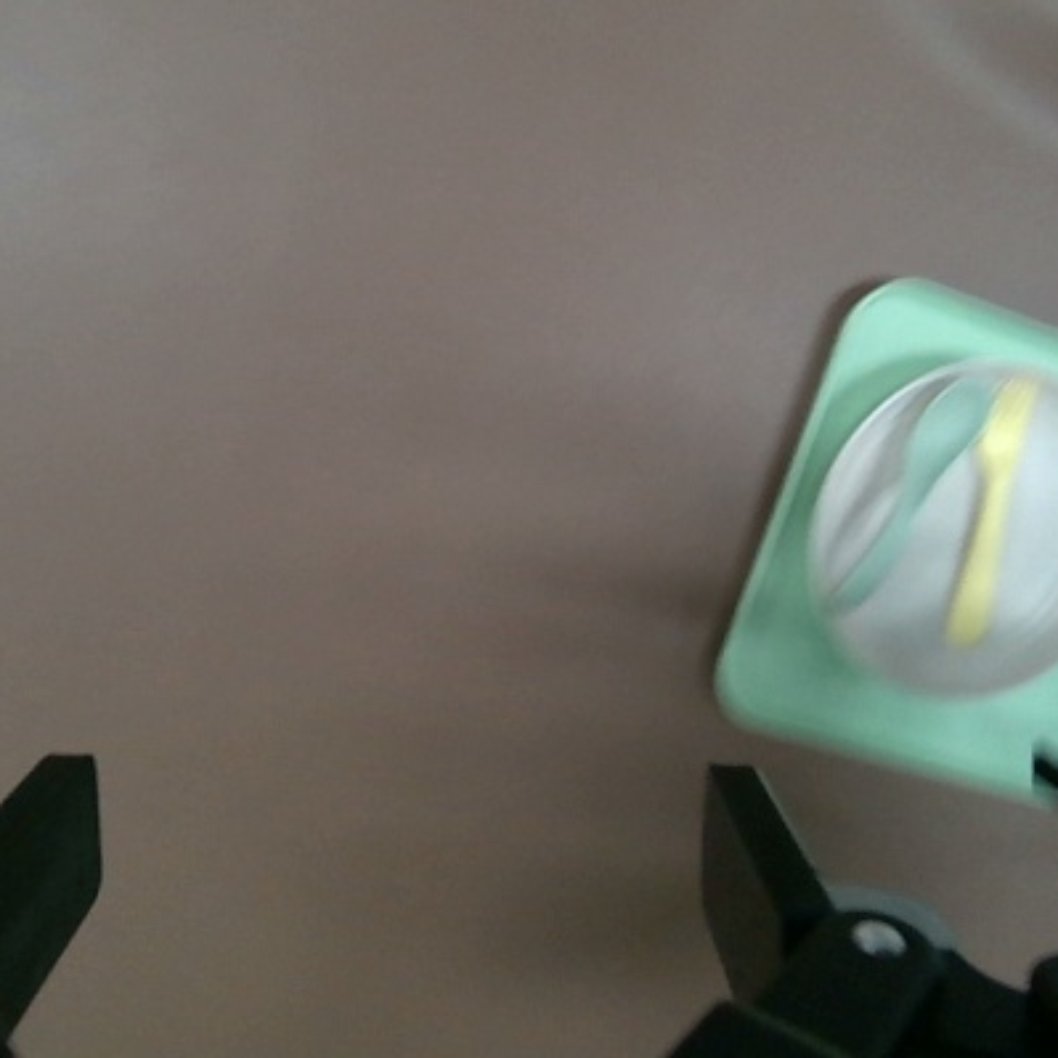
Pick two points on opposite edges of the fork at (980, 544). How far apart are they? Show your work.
Real size ≈ 16.0 cm
Edge pixels: (959, 646), (1015, 379)
Apparent size = √((1015 - 959)² + (646 - 379)²) = 273 px
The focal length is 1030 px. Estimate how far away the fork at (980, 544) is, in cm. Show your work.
Depth = focal length · real size / apparent size = 1030 · 16.0 / 273 = 60.4 cm
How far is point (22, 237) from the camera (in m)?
0.510
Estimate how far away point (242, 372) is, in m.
0.533
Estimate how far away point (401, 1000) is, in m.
0.594
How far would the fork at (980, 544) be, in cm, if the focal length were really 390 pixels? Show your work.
Depth = focal length · real size / apparent size = 390 · 16.0 / 273 = 22.9 cm
